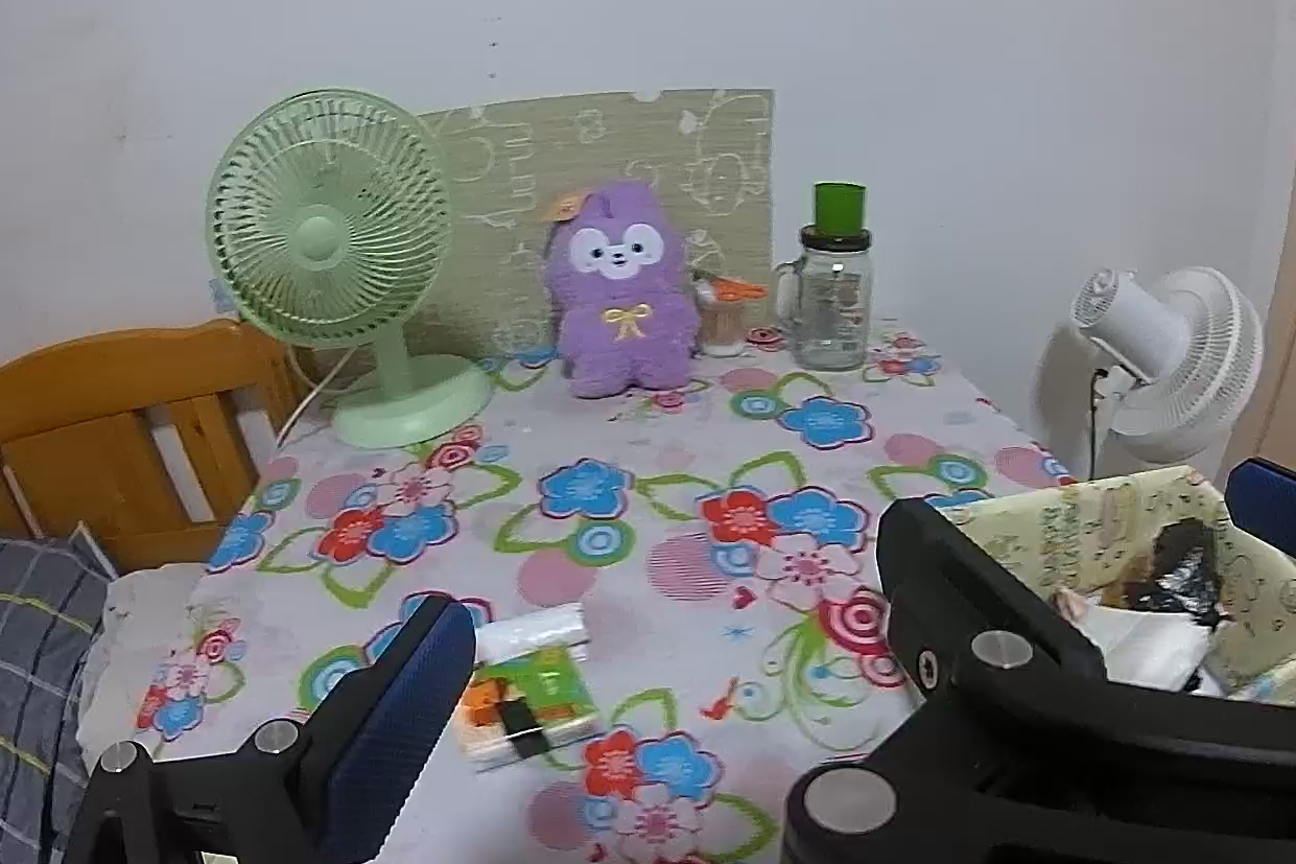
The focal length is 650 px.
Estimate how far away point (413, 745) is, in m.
0.083
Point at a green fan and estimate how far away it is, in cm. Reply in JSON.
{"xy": [327, 193], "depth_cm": 38.8}
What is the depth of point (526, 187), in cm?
63.9
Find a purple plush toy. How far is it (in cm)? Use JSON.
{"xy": [616, 259], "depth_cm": 60.4}
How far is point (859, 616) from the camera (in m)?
0.367
